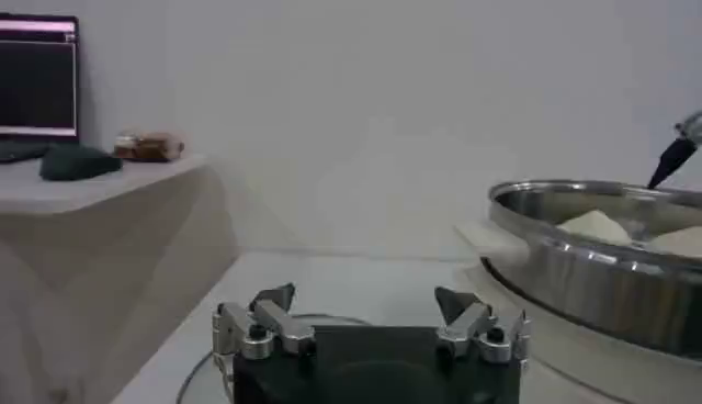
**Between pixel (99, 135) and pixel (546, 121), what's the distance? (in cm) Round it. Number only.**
89

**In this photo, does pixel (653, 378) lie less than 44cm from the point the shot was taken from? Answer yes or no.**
Yes.

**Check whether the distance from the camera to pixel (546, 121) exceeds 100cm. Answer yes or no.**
No.

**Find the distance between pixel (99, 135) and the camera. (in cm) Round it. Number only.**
75

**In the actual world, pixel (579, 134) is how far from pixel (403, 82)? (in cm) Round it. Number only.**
34

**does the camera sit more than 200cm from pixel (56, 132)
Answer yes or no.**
No.

